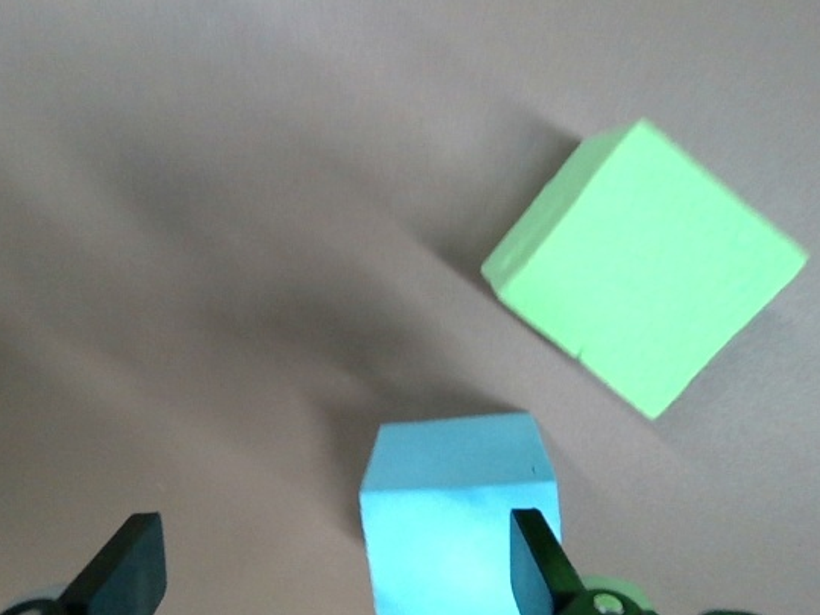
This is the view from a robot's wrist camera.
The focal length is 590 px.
the green block seen at x=638, y=261 left/right from fingers ... Right: 83 millimeters.
the light blue block seen at x=445, y=482 gripper-relative location ... Right: 33 millimeters, up: 2 millimeters, forward: 21 millimeters.
TCP to the green block seen at x=638, y=261 along tool axis ... 6 millimeters.
